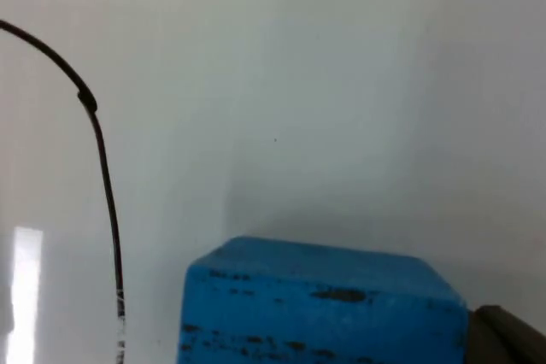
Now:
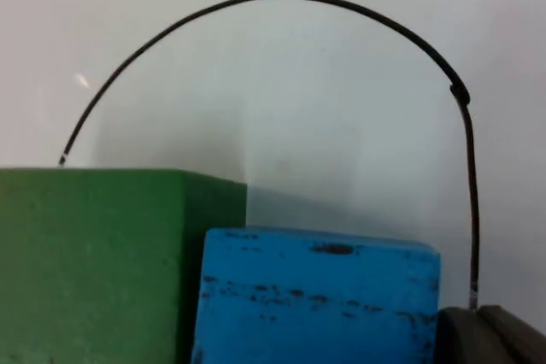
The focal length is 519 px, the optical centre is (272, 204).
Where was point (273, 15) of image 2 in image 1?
out of view
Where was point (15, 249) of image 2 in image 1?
out of view
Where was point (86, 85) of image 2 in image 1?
out of view
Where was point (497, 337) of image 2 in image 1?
on the gripper
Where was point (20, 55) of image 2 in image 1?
out of view
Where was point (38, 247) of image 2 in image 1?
out of view
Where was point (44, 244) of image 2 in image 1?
out of view
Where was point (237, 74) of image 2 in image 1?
out of view
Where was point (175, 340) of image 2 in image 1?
out of view
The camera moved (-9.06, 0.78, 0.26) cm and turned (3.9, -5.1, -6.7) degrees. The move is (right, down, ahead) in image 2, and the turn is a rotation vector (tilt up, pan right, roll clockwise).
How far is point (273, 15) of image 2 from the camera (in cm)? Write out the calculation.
In image 1: out of view, so can't triangulate
Estimated depth: about 17.3 cm
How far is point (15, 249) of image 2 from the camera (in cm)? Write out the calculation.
In image 1: out of view, so can't triangulate
Estimated depth: about 12.8 cm
